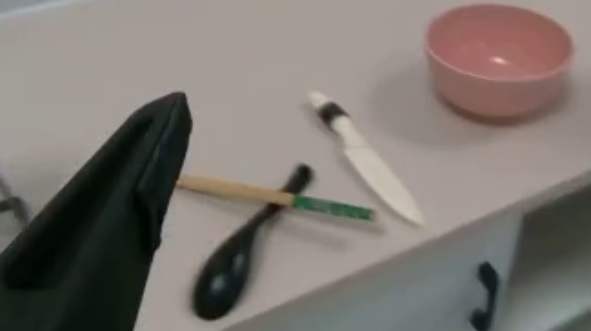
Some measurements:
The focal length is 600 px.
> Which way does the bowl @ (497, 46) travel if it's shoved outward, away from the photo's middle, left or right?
right
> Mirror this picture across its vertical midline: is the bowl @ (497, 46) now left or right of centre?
left
